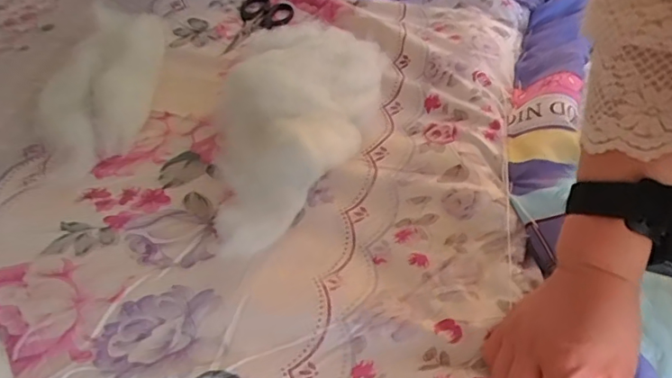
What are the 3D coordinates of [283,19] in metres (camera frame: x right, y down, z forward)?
(-0.067, -0.216, 0.668)

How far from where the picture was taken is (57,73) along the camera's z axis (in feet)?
1.832

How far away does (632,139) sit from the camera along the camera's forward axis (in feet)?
1.115

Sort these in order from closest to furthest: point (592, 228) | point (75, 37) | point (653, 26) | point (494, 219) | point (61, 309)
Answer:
point (653, 26) < point (592, 228) < point (61, 309) < point (494, 219) < point (75, 37)

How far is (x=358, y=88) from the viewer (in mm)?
525

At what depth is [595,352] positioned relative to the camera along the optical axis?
32.7 cm

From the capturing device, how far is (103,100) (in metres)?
0.517

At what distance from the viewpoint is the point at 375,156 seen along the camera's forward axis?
51.2 centimetres

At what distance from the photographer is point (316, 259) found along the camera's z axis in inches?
17.21

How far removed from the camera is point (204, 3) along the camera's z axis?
677 millimetres

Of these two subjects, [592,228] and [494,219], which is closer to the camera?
[592,228]

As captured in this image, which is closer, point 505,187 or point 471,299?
point 471,299

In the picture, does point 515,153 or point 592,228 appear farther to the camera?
point 515,153

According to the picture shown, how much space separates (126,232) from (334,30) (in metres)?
0.306

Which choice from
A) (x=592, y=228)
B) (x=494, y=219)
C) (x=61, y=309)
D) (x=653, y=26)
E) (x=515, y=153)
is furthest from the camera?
(x=515, y=153)

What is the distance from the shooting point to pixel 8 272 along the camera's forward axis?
1.357ft

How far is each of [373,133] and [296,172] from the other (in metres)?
0.108

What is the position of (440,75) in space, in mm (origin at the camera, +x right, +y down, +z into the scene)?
(115, -125, 577)

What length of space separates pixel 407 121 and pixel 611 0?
0.240 metres

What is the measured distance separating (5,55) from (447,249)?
20.58 inches

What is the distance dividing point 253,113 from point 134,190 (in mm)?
128

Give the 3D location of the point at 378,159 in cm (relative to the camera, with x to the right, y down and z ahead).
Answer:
(4.1, -2.8, 50.8)

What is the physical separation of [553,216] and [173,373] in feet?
1.063
